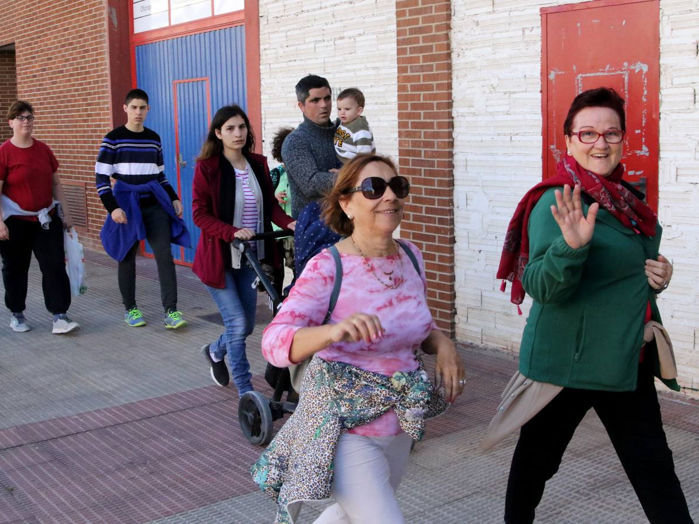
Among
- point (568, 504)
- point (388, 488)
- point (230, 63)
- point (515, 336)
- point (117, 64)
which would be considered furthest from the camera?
point (117, 64)

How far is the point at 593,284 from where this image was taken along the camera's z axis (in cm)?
318

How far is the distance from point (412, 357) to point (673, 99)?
11.7ft

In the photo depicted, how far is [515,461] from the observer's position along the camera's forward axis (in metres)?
3.47

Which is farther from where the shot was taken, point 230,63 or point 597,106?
point 230,63

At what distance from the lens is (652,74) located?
5.93 metres

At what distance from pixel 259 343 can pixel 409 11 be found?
304 cm

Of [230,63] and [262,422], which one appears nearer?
[262,422]

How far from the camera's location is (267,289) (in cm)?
529

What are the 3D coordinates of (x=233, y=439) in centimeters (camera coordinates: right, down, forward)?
(-69, 106, 561)

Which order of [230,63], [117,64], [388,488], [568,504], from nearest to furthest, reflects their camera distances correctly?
[388,488]
[568,504]
[230,63]
[117,64]

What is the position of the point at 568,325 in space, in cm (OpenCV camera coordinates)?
(75, 22, 321)

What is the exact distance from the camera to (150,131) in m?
8.79

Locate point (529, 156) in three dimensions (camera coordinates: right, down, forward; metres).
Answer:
(1.32, -0.78, 6.87)

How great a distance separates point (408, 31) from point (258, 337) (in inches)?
115

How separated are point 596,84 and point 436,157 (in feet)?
5.63

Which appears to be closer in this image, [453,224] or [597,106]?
[597,106]

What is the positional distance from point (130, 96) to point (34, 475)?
4295mm

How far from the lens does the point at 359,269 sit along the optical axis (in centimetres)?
303

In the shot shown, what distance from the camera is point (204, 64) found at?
1131 cm

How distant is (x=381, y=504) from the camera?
2880mm

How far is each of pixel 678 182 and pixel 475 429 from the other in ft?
6.63

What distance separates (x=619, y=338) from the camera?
317 centimetres
